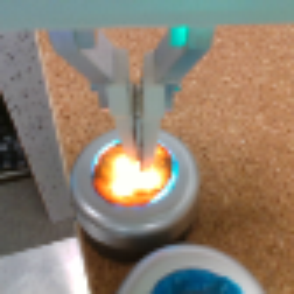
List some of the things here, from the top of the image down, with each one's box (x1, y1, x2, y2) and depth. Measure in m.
silver round metal container: [70, 130, 200, 252]; 0.169 m
white bowl: [119, 245, 266, 294]; 0.155 m

